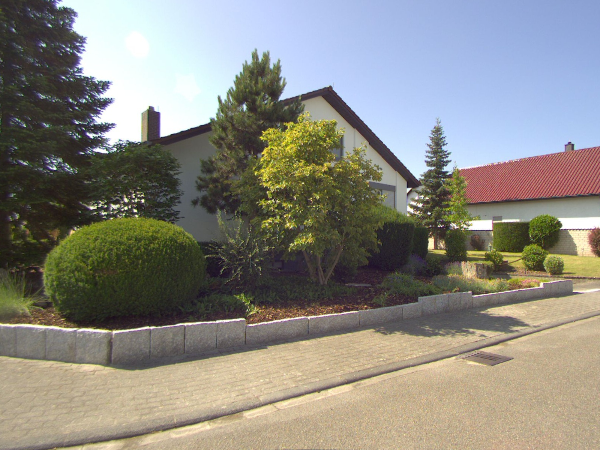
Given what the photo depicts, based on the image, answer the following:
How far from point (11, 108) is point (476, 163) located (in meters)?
36.8

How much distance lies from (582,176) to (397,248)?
2292 cm

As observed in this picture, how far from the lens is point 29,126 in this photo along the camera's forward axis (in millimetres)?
9379

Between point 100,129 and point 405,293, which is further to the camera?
point 100,129

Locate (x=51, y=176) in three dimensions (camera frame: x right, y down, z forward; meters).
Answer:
(-5.78, -1.10, 8.84)

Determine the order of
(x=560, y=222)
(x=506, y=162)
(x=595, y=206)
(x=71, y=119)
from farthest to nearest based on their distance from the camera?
(x=506, y=162)
(x=560, y=222)
(x=595, y=206)
(x=71, y=119)

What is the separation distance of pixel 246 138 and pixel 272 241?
3475mm

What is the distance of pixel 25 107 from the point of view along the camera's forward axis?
8906 millimetres

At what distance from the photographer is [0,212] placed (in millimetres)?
9754

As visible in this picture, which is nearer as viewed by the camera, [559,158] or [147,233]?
[147,233]

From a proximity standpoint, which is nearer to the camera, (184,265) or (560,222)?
(184,265)

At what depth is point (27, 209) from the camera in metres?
10.6

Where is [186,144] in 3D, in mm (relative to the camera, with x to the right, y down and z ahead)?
(-3734, -2562, 12392)

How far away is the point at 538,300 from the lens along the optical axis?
329 inches

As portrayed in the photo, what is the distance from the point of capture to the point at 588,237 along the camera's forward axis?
861 inches

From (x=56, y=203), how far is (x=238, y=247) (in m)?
6.27

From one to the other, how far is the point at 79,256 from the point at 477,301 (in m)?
7.49

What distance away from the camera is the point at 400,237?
11192 millimetres

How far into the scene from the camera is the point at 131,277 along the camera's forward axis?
17.7 feet

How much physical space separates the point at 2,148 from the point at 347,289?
9.54 meters

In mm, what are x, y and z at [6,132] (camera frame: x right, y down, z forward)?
(-6753, -2054, 8750)

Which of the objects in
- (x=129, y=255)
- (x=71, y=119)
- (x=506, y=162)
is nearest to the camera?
(x=129, y=255)

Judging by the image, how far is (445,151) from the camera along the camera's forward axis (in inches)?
1170
